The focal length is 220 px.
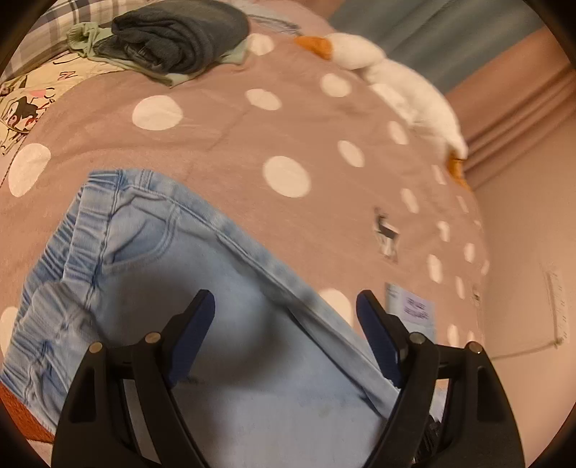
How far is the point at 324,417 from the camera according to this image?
171 mm

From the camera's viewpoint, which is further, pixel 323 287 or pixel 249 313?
pixel 323 287

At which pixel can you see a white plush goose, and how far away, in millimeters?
(407,90), 521 millimeters

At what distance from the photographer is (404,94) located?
0.53 metres

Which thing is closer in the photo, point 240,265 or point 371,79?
point 240,265

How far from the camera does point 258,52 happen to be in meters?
0.34

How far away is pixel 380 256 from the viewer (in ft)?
1.05

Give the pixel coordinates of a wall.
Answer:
(533,252)

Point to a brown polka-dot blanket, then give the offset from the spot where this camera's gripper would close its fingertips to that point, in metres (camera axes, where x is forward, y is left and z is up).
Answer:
(252,151), offset (0.137, 0.046, 0.142)

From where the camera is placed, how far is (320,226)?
0.901ft

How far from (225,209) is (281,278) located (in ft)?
0.32

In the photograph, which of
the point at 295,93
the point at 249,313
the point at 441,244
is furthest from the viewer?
the point at 441,244

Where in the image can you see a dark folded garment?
[180,40]

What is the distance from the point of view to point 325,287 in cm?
24.2

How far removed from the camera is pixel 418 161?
0.48 m

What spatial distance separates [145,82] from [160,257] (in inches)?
10.72

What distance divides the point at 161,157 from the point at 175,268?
124mm

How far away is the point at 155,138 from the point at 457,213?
782 mm

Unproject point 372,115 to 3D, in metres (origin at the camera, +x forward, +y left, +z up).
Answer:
(0.423, -0.190, 0.273)

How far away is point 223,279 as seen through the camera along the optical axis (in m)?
0.18

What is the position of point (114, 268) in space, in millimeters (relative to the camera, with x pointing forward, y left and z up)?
(129, 133, -25)
